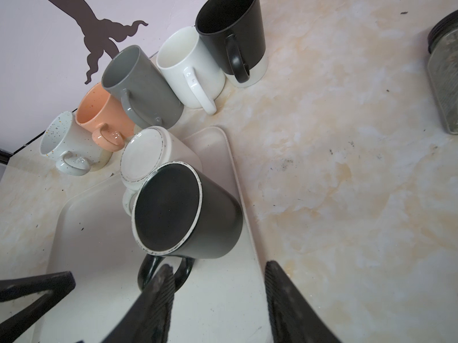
**Looking at this frame, how far are the fingertips from the white ceramic mug at (192, 73)?
A) 16.5 cm
B) 24.8 cm**
B

**fingertips to the orange mug at (101, 117), full move in tool frame pls
A) 18.6 cm to the left / 0.9 cm up / 25.0 cm forward
B) 18.6 cm to the right / 0.9 cm up / 25.0 cm forward**
A

**How much more must the gripper move forward for its fingers to be level with the shallow beige plastic tray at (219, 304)?
A) 9.5 cm
B) 6.1 cm
C) 14.8 cm
D) 3.9 cm**
B

**How much lateral travel brings the tool tip in line with the glossy black ceramic mug at (187, 218)?
A) 2.4 cm to the left
B) 2.4 cm to the right**
A

**how far do the fingers have to go forward to get to the glossy black ceramic mug at (187, 218)
A) 8.5 cm
B) 6.0 cm**
B

**By how much, and which way, is the shallow beige plastic tray off to the side of the gripper in centimetres?**
0.3 cm to the right

**Point the gripper at the shallow beige plastic tray: going by the camera picture, up or down?
A) down
B) up**
A

